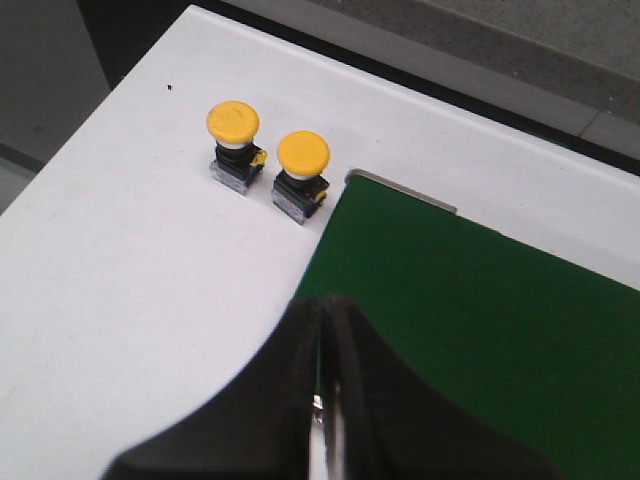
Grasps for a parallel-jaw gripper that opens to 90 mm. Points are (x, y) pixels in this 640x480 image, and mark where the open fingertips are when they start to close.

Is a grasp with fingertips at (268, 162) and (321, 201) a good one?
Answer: Yes

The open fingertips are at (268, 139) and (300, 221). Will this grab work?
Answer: No

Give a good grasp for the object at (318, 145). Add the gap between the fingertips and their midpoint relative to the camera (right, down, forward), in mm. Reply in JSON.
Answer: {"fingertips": [[262, 170], [339, 178]], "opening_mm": 59, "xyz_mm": [-15, -34, 377]}

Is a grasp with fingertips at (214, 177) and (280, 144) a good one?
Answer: No

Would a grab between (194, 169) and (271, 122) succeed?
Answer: Yes

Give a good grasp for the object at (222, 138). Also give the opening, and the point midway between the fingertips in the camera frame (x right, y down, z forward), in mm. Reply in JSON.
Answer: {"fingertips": [[196, 148], [273, 144]], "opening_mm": 60, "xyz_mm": [-67, -56, 384]}

